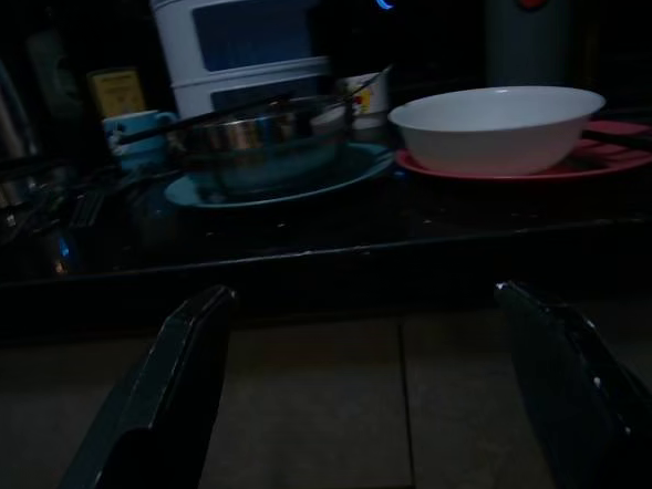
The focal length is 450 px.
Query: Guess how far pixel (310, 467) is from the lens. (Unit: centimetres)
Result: Depth: 39.8 cm.
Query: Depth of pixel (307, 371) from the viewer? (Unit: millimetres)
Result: 351 mm.
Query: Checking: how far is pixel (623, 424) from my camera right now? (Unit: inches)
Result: Close to 2.5 in.
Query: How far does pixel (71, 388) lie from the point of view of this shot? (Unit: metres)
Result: About 0.380 m.
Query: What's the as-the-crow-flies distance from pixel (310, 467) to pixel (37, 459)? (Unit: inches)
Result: ~10.0 in
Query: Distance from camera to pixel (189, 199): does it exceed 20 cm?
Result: yes
